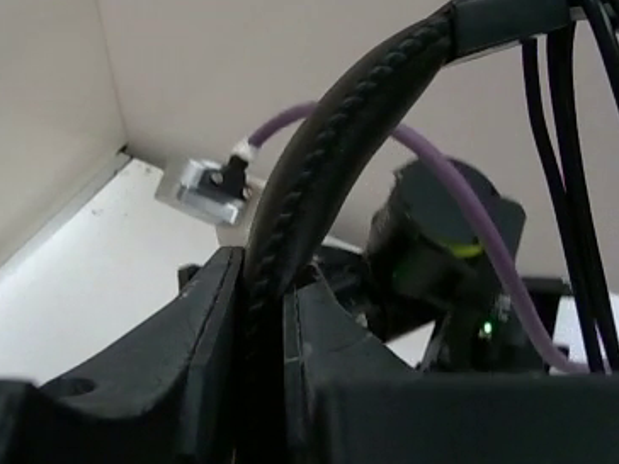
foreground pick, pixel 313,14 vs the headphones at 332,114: the headphones at 332,114
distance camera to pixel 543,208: 727 millimetres
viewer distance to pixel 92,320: 773 millimetres
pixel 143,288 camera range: 806 millimetres
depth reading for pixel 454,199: 327 millimetres
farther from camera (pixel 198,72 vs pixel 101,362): pixel 198,72
